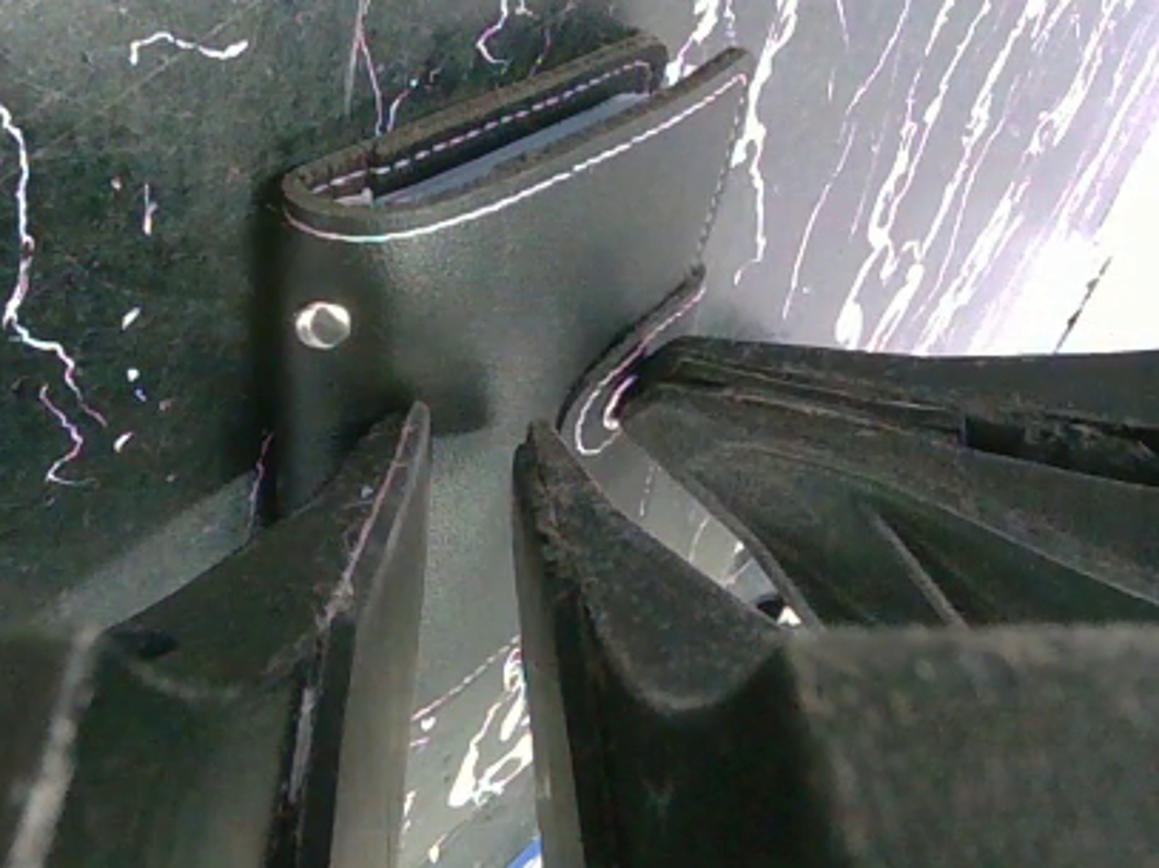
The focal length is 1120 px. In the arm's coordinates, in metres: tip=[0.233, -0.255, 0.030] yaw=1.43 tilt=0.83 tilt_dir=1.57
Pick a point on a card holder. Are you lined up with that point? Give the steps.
Card holder: at (499, 246)
Going straight down, the gripper lands at: (454, 429)
Gap right in the picture: about 0.007 m
Gap up in the picture: about 0.028 m
Picture right, in the arm's axes = (cos(yaw), sin(yaw)) = (cos(1.43), sin(1.43)) = (0.140, 0.990)
Picture up, in the arm's axes = (-sin(yaw), cos(yaw)) = (-0.990, 0.140)
Move = gap right * picture right + gap up * picture up = 0.007 * (0.140, 0.990) + 0.028 * (-0.990, 0.140) = (-0.027, 0.011) m
Target = tip + move = (0.233, -0.255) + (-0.027, 0.011) = (0.206, -0.244) m
Distance to move = sqrt((-0.027)^2 + 0.011^2) = 0.029 m
Lined up (within 0.02 m)? 0.029 >= 0.02, so no
